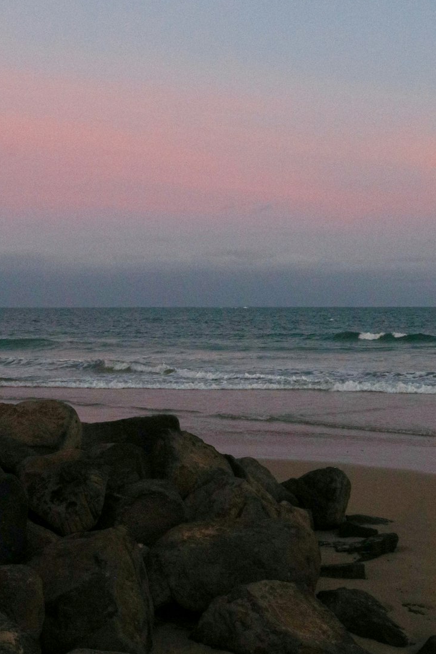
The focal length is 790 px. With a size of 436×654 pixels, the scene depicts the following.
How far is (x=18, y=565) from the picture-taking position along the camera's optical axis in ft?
13.9

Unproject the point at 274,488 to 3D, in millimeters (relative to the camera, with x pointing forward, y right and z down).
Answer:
(7318, 529, 1523)

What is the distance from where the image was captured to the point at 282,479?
9643 mm

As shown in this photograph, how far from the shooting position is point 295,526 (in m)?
5.38

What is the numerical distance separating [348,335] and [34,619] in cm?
4416

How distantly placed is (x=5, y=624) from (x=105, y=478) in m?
2.21

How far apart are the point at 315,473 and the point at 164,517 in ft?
7.23

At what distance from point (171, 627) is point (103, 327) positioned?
6079 cm

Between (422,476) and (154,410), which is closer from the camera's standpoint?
(422,476)

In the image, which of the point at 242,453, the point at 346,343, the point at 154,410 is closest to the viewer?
the point at 242,453

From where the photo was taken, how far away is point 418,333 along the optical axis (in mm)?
50471

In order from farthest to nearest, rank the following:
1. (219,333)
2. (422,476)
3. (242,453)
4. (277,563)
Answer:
(219,333)
(242,453)
(422,476)
(277,563)

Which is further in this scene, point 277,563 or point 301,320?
point 301,320

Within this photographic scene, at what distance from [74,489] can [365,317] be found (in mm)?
74954

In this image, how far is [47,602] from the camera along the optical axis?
4244mm

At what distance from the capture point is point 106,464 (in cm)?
635

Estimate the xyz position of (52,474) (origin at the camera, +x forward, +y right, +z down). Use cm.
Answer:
(564, -118, 106)

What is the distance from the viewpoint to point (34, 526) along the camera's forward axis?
17.0 ft

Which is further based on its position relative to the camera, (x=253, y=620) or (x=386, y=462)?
(x=386, y=462)

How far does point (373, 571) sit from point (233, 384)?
52.4 feet

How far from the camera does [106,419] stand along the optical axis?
15127mm

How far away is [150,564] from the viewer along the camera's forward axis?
5044mm

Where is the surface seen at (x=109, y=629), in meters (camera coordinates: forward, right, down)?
(4.14, -0.58, 1.60)
